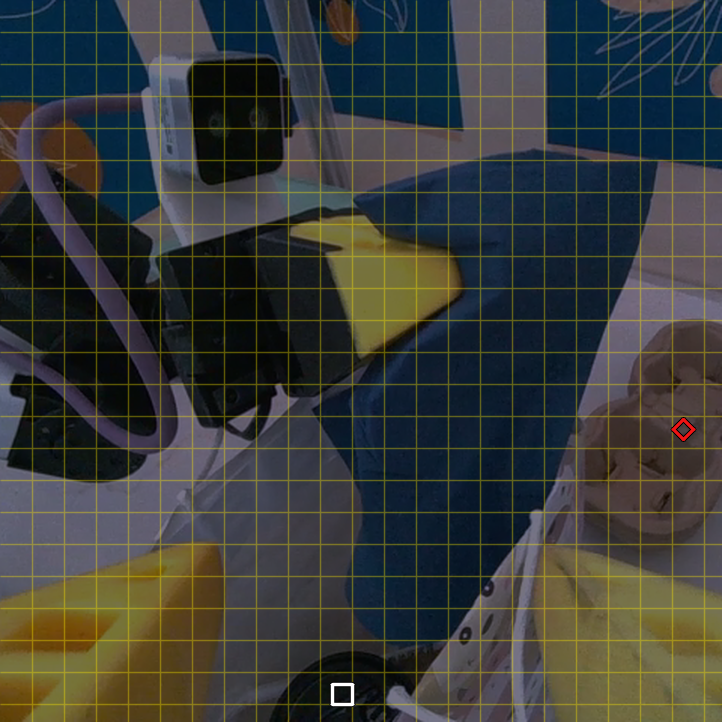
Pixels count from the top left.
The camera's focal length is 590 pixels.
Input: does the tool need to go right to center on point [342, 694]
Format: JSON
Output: {"value": false}
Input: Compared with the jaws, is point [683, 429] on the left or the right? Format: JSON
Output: {"value": "right"}
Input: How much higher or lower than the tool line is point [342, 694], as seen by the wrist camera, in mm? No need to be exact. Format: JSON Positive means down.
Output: {"down_mm": 227}
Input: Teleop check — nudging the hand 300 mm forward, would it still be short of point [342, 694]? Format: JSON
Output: {"value": false}
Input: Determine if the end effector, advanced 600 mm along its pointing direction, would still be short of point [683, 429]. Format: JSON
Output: {"value": false}
